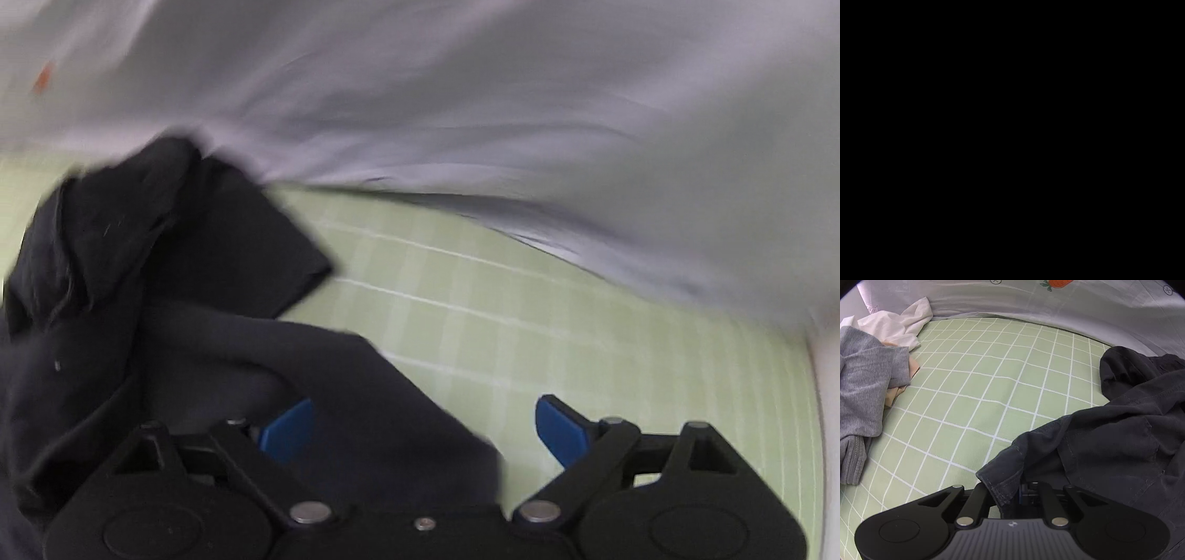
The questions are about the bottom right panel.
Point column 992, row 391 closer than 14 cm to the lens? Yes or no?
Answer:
No
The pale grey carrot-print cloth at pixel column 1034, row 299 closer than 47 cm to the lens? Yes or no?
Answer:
Yes
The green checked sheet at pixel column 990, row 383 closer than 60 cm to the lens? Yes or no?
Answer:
Yes
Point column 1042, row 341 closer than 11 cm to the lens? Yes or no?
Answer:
No
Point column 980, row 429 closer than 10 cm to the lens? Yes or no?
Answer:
No
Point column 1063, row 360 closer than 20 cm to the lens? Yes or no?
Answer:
No
